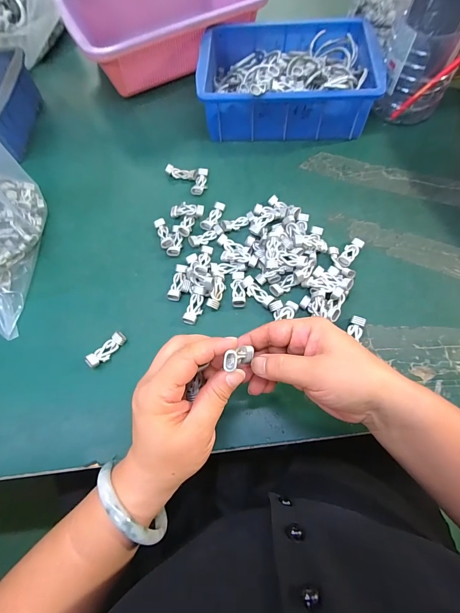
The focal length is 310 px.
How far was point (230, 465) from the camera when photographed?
1.116ft

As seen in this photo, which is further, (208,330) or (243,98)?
(243,98)

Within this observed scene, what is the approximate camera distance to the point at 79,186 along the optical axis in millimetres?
443

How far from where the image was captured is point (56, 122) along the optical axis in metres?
0.505

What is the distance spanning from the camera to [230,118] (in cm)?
43.6

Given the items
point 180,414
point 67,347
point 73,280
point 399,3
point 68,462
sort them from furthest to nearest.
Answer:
point 399,3
point 73,280
point 67,347
point 68,462
point 180,414

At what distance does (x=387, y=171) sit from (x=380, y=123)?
98mm

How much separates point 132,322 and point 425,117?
503 millimetres

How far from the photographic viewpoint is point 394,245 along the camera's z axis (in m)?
0.376

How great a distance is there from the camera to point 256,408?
31.0cm

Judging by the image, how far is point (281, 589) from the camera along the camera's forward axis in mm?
164

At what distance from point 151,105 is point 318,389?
522mm

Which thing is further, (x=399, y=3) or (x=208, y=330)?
(x=399, y=3)

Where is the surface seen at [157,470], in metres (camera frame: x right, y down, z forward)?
(-0.049, 0.111, 0.211)

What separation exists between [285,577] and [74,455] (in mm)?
219

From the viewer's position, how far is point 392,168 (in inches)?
16.81

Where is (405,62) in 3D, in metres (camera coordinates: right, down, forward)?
(0.229, -0.317, 0.407)

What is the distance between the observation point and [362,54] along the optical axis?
459mm

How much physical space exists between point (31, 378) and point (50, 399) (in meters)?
0.032

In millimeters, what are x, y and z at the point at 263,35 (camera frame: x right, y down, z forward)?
(52, -415, 478)

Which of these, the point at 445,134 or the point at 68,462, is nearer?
the point at 68,462

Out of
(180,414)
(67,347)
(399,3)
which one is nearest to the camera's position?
(180,414)
